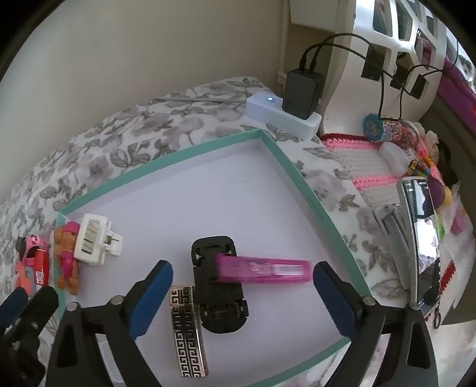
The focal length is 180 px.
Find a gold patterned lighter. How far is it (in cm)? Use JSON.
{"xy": [186, 316], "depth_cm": 11.6}
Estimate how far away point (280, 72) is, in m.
0.379
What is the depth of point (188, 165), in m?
0.200
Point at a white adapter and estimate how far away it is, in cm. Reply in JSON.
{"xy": [263, 106], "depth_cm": 23.6}
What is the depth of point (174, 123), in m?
0.259
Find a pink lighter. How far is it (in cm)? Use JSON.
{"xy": [232, 269], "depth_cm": 11.6}
